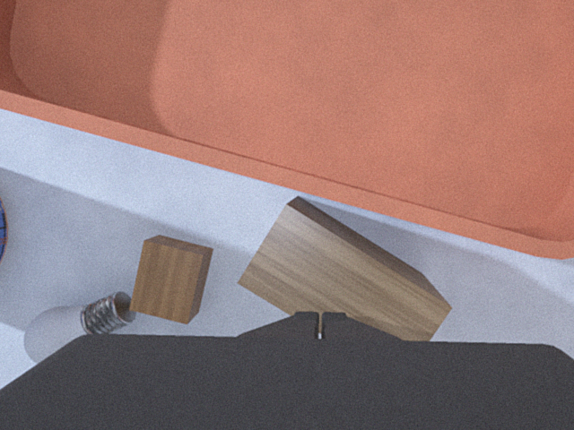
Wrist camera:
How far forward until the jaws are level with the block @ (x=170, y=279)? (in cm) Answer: I'd say 4.1 cm.
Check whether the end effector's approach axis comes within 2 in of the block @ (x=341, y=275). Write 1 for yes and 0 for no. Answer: 1
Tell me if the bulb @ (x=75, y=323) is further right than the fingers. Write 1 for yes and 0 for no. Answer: 0
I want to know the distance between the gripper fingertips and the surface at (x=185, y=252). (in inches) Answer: 3.1 in from the fingertips.
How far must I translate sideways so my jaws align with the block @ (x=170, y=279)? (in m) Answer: Roughly 0.069 m to the left for the block @ (x=170, y=279).
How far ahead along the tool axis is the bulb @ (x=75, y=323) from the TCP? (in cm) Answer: 3.6 cm in the pointing direction.
